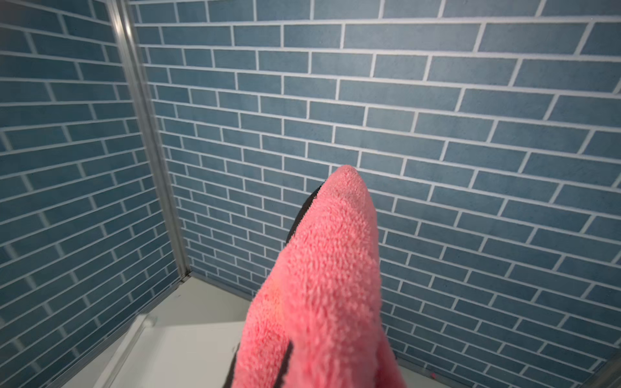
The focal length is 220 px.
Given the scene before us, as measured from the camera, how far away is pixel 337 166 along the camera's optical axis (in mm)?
514

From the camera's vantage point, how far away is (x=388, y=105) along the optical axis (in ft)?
1.394

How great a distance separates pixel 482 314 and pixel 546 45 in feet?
1.637

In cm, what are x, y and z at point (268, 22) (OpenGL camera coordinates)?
(-9.3, 34.3, -44.9)

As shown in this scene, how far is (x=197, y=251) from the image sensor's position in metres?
0.840

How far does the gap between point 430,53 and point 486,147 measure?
18.3 centimetres

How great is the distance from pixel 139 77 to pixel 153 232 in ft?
1.496

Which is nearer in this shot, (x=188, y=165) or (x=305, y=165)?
(x=305, y=165)

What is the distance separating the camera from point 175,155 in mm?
689

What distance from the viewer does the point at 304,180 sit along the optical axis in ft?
1.843

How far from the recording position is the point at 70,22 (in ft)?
1.566

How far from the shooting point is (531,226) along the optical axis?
15.86 inches

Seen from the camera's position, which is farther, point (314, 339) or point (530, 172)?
point (530, 172)

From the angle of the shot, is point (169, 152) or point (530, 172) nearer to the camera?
point (530, 172)

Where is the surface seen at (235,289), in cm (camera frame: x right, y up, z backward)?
(-29.5, -31.2, -82.3)

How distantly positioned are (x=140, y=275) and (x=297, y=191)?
24.96 inches

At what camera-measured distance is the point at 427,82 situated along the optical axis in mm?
388

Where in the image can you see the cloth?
(322, 285)
